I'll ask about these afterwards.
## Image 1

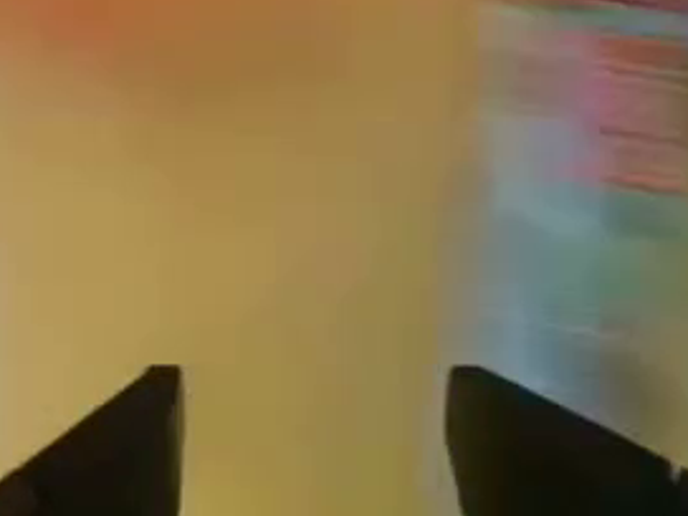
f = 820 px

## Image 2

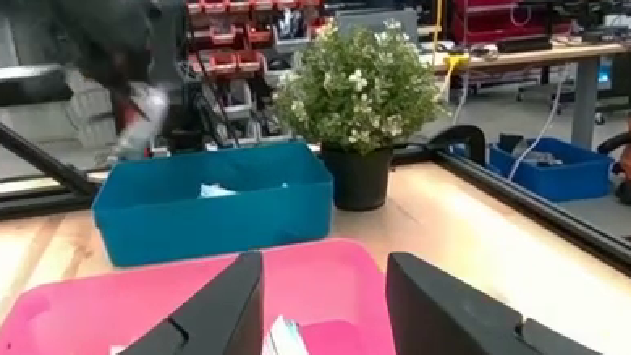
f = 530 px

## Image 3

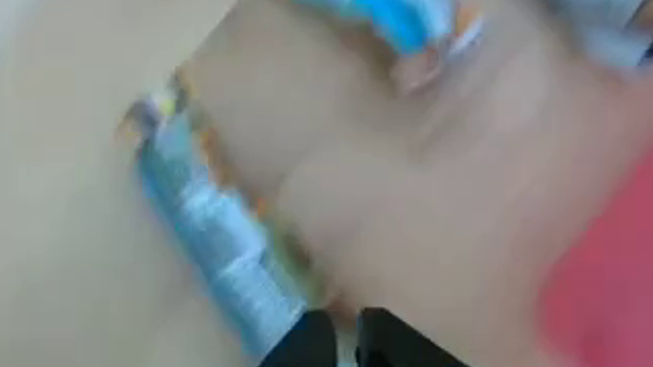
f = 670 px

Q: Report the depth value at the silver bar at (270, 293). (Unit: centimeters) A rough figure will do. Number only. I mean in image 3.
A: 18
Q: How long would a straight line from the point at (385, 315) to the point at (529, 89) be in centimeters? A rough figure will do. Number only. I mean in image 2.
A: 501
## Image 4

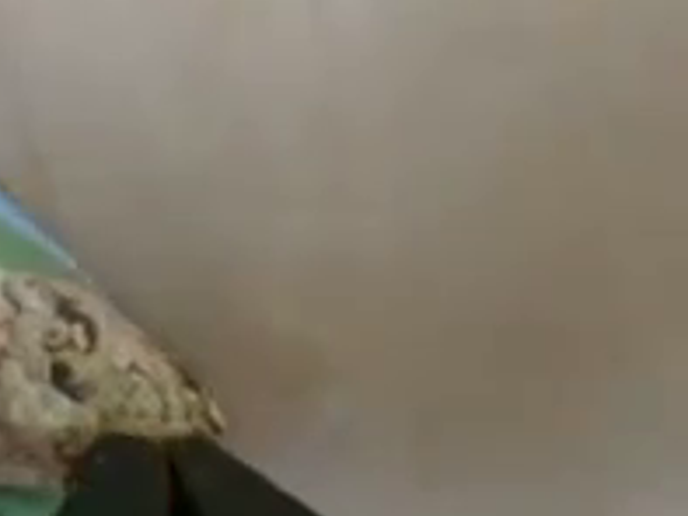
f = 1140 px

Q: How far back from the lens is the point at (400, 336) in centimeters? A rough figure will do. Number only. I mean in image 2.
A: 10
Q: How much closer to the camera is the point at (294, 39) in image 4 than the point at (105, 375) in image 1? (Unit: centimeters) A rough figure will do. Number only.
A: 10
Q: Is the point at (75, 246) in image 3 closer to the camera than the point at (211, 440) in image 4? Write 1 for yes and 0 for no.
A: 0
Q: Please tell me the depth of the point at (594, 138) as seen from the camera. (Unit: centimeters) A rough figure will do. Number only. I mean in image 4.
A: 10
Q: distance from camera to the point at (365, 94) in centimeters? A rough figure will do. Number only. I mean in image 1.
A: 20
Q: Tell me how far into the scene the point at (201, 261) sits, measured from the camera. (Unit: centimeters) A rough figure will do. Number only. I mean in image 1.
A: 20
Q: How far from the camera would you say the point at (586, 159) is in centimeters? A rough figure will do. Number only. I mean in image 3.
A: 22
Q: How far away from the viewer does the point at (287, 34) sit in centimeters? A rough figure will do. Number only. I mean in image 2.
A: 241
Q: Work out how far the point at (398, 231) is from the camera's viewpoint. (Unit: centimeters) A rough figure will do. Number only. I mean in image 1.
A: 19
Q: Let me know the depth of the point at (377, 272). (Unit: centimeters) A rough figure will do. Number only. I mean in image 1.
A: 19
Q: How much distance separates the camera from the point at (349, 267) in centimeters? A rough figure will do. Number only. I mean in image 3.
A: 21
